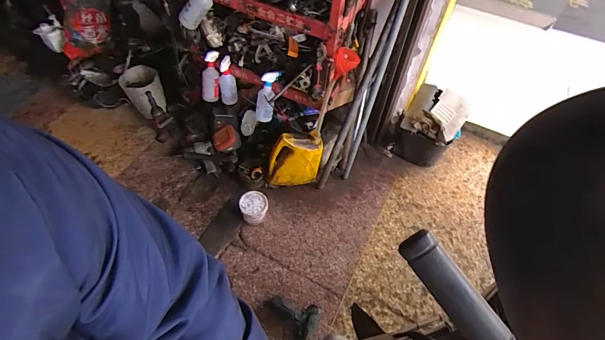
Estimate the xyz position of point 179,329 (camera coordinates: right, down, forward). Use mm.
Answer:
(-124, 162, 347)

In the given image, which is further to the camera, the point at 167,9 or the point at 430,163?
the point at 430,163

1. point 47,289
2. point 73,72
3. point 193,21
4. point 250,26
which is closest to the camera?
point 47,289

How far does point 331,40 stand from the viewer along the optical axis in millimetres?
1125

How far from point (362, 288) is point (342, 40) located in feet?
3.148

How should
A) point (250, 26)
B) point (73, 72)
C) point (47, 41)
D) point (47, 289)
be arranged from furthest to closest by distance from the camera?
point (47, 41) → point (73, 72) → point (250, 26) → point (47, 289)

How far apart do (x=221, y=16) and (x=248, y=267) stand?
110.1 centimetres

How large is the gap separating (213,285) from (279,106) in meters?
1.286

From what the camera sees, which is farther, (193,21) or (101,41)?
(101,41)

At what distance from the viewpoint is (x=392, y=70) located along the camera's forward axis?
151.7 centimetres

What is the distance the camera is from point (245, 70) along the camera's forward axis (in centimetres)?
146.9

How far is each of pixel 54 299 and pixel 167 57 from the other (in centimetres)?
179.6

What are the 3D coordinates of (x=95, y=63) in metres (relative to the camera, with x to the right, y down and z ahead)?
(-1.165, -0.597, 1.931)

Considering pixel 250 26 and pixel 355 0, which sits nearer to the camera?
pixel 355 0

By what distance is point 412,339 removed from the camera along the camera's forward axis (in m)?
0.556

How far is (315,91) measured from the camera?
129.6 cm

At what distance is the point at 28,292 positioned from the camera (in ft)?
0.537

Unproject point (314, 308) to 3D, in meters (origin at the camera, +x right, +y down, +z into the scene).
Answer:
(0.047, 0.529, 1.307)

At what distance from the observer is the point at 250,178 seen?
158.1 cm

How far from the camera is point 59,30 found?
1.957 m

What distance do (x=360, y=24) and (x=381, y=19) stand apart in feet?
0.293

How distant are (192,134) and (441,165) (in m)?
1.304

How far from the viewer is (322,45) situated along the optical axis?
3.767ft
